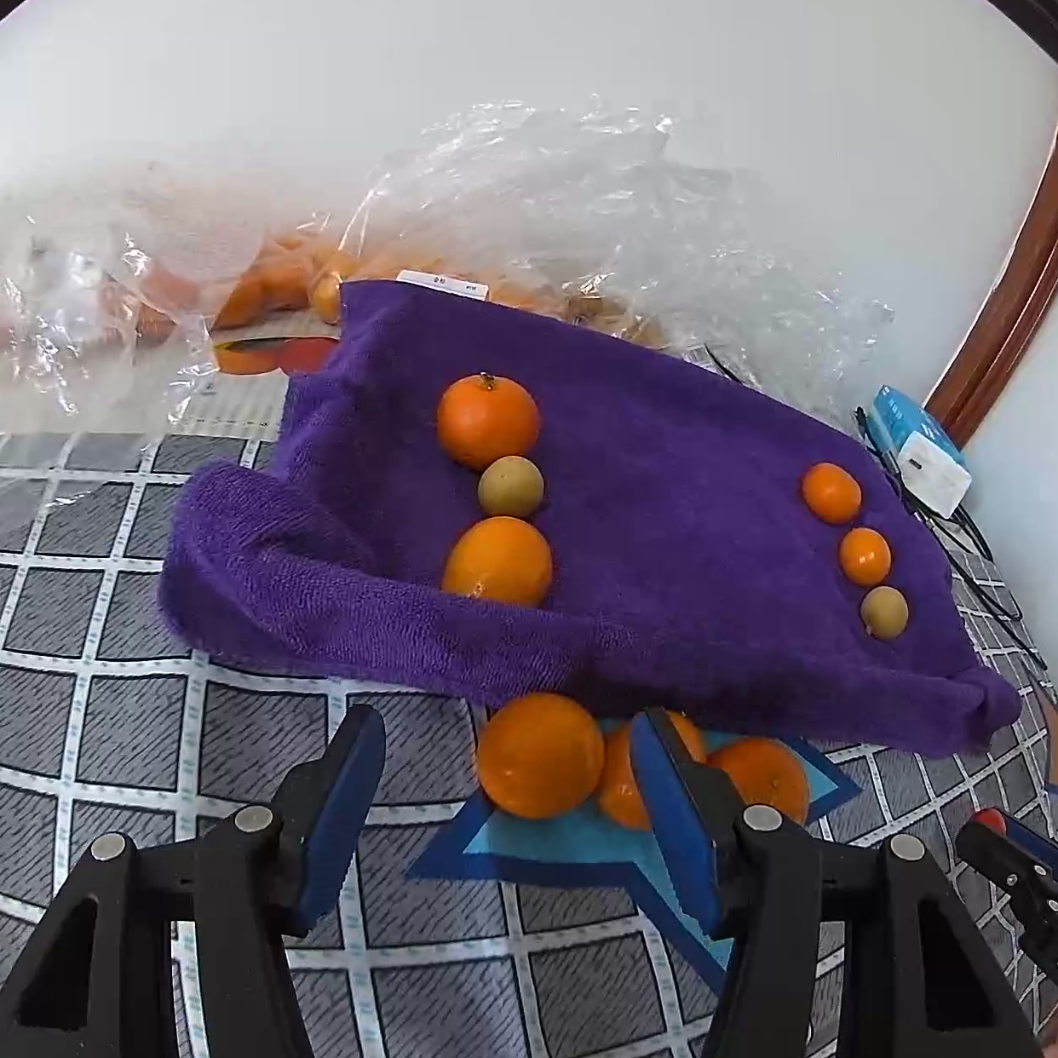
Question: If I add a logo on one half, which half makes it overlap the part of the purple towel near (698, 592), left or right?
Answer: Right.

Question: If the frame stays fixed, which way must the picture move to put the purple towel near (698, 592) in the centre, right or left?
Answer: Left.

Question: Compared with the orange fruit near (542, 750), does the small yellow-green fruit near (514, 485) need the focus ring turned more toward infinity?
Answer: Yes.

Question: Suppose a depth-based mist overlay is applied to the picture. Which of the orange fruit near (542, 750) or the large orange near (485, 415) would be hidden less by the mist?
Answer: The orange fruit.

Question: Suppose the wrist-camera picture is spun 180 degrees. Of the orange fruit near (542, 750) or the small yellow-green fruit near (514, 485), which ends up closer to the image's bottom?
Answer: The small yellow-green fruit.

